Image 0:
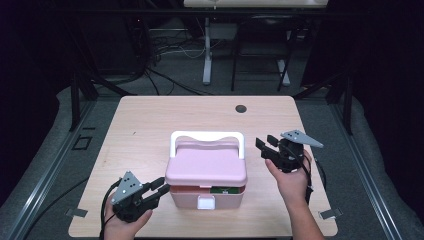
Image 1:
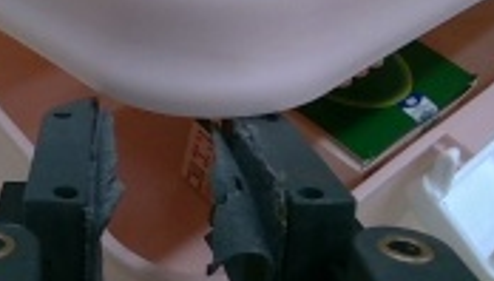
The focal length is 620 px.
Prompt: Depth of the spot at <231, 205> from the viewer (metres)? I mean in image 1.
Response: about 0.090m

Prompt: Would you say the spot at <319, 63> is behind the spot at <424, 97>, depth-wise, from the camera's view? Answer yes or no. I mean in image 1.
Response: no

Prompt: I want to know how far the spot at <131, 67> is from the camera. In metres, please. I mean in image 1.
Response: about 0.096m

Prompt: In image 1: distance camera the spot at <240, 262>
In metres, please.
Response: about 0.082m

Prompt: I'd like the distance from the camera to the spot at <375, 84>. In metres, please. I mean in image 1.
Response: about 0.266m

